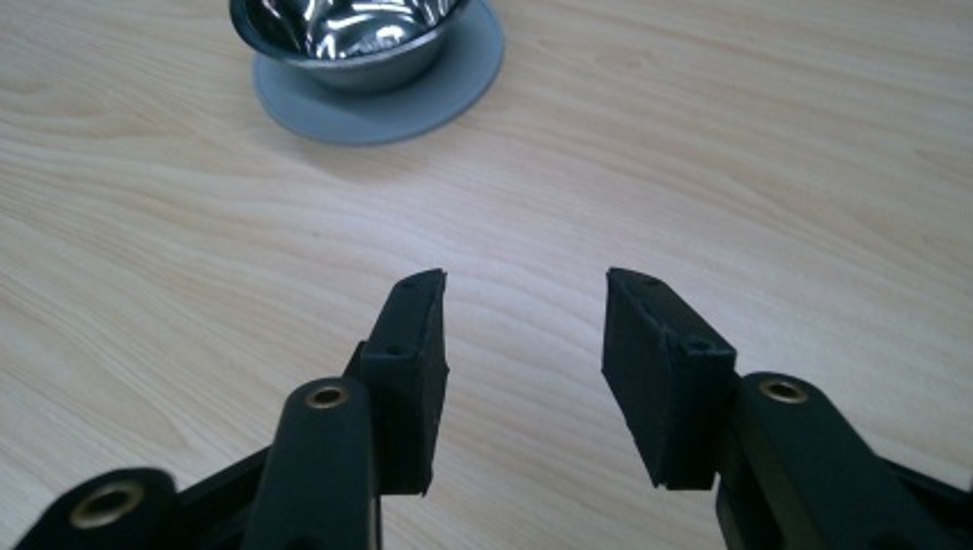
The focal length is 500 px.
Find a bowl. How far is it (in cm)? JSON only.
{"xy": [343, 35], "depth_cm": 32.3}
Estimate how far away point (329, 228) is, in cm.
26.2
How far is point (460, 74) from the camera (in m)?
0.302
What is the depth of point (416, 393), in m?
0.074
